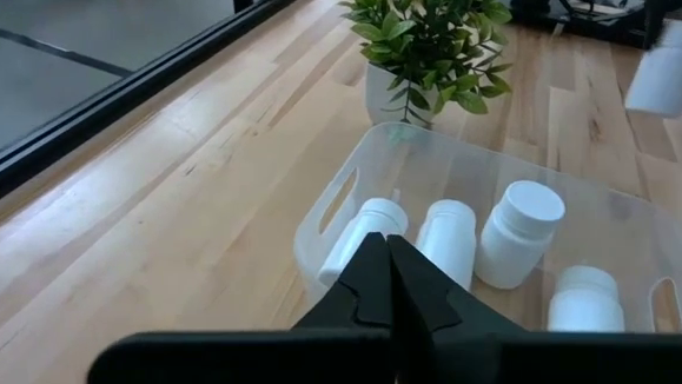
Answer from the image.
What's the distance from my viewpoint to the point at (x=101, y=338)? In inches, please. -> That's 9.3 in.
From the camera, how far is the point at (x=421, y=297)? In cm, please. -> It's roughly 7.0 cm from the lens.
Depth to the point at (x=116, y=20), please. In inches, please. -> 99.1 in from the camera.
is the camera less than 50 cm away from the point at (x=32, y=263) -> yep
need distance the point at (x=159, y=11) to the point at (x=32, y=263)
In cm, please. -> It comes to 290.3 cm.
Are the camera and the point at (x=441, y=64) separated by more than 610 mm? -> nope
